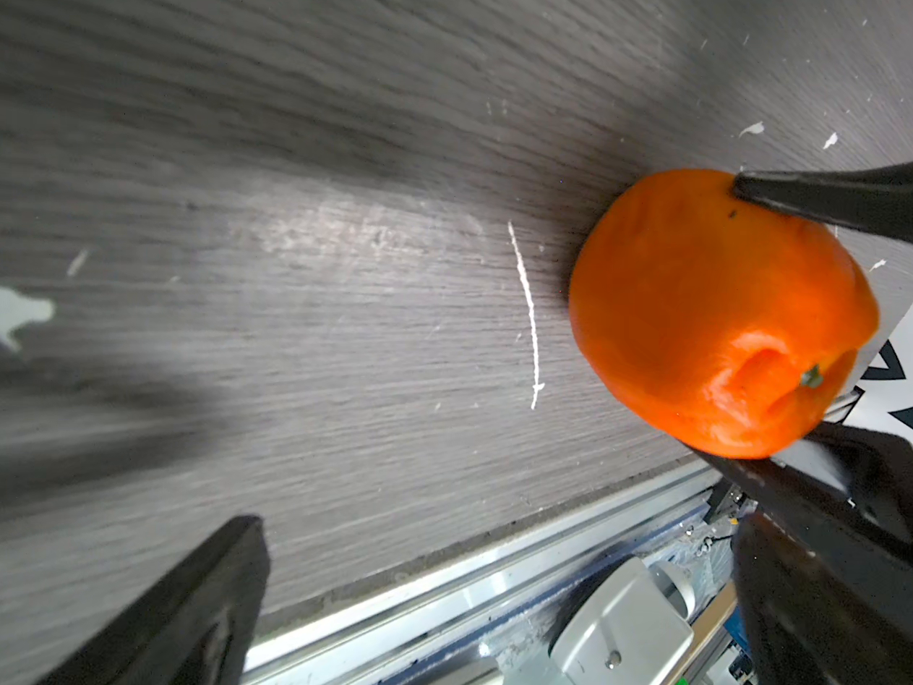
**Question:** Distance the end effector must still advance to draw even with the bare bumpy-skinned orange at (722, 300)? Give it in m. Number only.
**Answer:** 0.030

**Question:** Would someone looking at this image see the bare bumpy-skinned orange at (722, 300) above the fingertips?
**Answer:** yes

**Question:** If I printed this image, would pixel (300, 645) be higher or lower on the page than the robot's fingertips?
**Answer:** lower

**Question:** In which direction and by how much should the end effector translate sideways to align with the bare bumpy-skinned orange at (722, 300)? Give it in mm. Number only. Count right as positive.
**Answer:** 52

